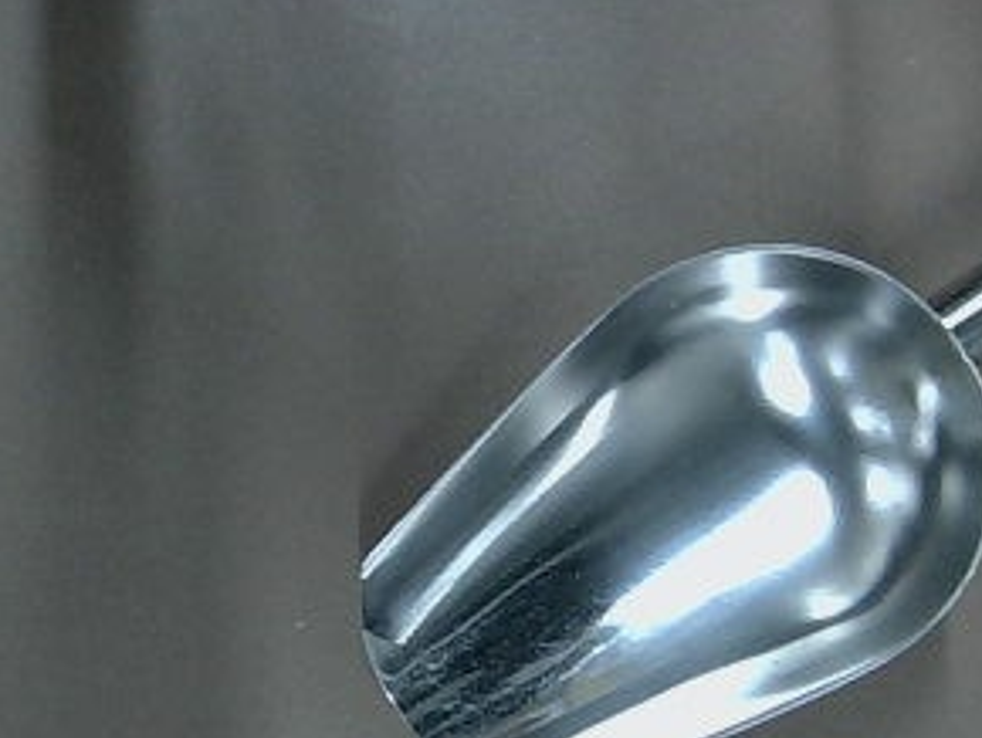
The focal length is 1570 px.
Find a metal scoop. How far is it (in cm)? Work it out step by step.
Pixel: (733, 506)
Edges: (791, 247), (961, 586)
Apparent size = sqrt((961 - 791)^2 + (586 - 247)^2) = 379 px
Real size: about 8.1 cm
Distance from the camera = focal length * real size / apparent size = 1570 * 8.1 / 379 = 33.6 cm
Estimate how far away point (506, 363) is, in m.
0.379
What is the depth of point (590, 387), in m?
0.348
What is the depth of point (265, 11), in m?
0.389
